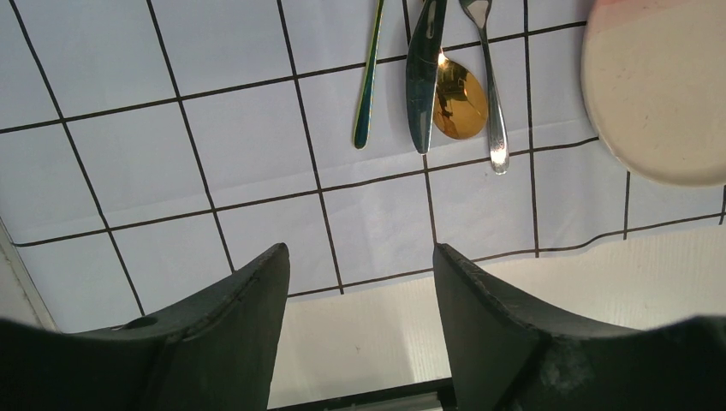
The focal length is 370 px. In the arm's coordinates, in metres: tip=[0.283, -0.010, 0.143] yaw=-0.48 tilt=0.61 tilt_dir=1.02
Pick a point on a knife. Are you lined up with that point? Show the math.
Knife: at (422, 60)
Where the gripper would land, going straight down: (353, 181)
Error right in the image ≈ 0.047 m
Error up in the image ≈ 0.085 m
Image right, in the arm's axes = (cos(yaw), sin(yaw)) = (cos(-0.48), sin(-0.48)) = (0.887, -0.462)
Image up, in the arm's axes = (-sin(yaw), cos(yaw)) = (0.462, 0.887)
Move = error right * image right + error up * image up = 0.047 * (0.887, -0.462) + 0.085 * (0.462, 0.887) = (0.081, 0.054) m
Goal = tip + move = (0.283, -0.010) + (0.081, 0.054) = (0.364, 0.044) m
Length of the move = sqrt(0.081^2 + 0.054^2) = 0.097 m
Lined up (within 0.02 m)? 0.097 >= 0.02, so no
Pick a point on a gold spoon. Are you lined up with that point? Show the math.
Gold spoon: at (460, 102)
Where the gripper would land, going straight down: (353, 181)
Error right in the image ≈ 0.072 m
Error up in the image ≈ 0.058 m
Image right, in the arm's axes = (cos(yaw), sin(yaw)) = (cos(-0.48), sin(-0.48)) = (0.887, -0.462)
Image up, in the arm's axes = (-sin(yaw), cos(yaw)) = (0.462, 0.887)
Move = error right * image right + error up * image up = 0.072 * (0.887, -0.462) + 0.058 * (0.462, 0.887) = (0.091, 0.018) m
Goal = tip + move = (0.283, -0.010) + (0.091, 0.018) = (0.374, 0.008) m
Length of the move = sqrt(0.091^2 + 0.018^2) = 0.093 m
Lined up (within 0.02 m)? 0.093 >= 0.02, so no
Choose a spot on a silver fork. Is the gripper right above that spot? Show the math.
Silver fork: at (497, 145)
Where the gripper would land, going straight down: (353, 181)
Error right in the image ≈ 0.109 m
Error up in the image ≈ 0.026 m
Image right, in the arm's axes = (cos(yaw), sin(yaw)) = (cos(-0.48), sin(-0.48)) = (0.887, -0.462)
Image up, in the arm's axes = (-sin(yaw), cos(yaw)) = (0.462, 0.887)
Move = error right * image right + error up * image up = 0.109 * (0.887, -0.462) + 0.026 * (0.462, 0.887) = (0.109, -0.027) m
Goal = tip + move = (0.283, -0.010) + (0.109, -0.027) = (0.392, -0.037) m
Length of the move = sqrt(0.109^2 + (-0.027)^2) = 0.112 m
Lined up (within 0.02 m)? 0.112 >= 0.02, so no
